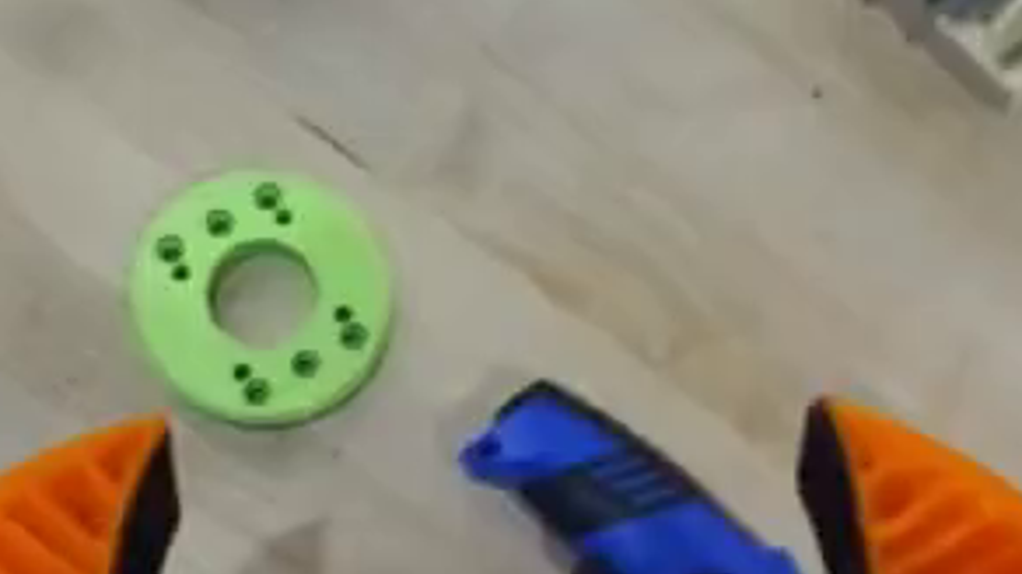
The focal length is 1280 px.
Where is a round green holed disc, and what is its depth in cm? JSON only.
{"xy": [246, 215], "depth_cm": 44.0}
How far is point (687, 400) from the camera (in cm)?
47.6
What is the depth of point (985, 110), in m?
0.513
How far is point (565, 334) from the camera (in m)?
0.472
